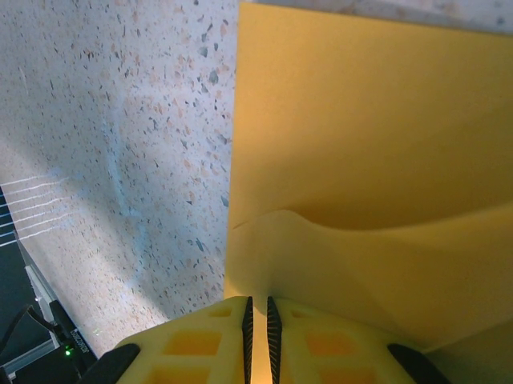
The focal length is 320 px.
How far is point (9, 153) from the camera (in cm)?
34.3
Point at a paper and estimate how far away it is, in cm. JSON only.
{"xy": [371, 194], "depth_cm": 6.0}
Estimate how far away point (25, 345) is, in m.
0.61
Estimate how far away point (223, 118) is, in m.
0.08
